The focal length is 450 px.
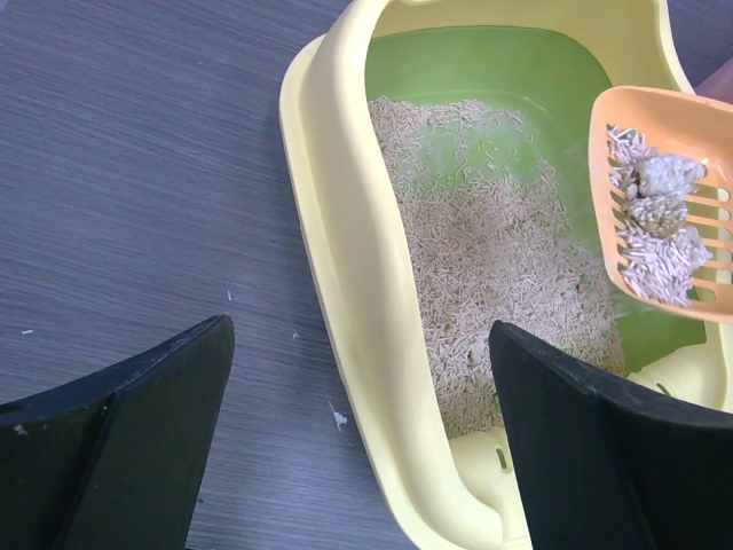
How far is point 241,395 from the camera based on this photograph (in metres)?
0.313

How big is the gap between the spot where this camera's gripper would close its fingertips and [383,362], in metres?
0.096

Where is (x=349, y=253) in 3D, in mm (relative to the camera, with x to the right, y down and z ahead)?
(-9, -12, 241)

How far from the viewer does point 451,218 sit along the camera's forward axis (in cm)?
36.8

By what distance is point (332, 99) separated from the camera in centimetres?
22.7

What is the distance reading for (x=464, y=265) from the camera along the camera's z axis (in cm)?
35.8

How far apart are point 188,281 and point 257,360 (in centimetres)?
7.5

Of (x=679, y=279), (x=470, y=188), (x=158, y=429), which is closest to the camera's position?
(x=158, y=429)

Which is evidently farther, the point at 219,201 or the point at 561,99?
the point at 561,99

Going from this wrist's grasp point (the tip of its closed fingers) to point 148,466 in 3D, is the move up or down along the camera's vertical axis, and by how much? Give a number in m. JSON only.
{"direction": "down", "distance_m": 0.022}

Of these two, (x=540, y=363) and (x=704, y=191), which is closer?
(x=540, y=363)

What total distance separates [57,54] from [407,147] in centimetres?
27.5

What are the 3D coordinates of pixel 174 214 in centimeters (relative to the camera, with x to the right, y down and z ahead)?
(-14.1, -4.6, 32.8)

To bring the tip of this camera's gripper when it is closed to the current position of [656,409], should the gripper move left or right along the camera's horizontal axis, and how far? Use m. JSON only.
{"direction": "right", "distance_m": 0.052}

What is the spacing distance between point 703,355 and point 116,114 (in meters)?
0.464

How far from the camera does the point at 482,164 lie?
0.390 metres

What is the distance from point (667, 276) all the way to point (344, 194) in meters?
0.155

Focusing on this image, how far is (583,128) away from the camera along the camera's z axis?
1.347 ft

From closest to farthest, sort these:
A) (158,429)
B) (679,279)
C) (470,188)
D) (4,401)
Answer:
(158,429) < (679,279) < (4,401) < (470,188)

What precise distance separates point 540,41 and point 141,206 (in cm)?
32.8

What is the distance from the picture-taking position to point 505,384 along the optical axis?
0.133 metres

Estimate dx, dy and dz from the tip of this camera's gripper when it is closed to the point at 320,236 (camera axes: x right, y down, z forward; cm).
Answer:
(-2.5, -4.0, 11.1)

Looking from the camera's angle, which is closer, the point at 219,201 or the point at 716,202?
the point at 716,202

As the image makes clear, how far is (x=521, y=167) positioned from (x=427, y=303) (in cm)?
16.3

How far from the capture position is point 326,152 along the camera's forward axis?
0.243m

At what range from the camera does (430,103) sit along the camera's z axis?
15.02 inches

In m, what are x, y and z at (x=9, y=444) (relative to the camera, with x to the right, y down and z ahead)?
(-0.045, 0.021, 0.055)
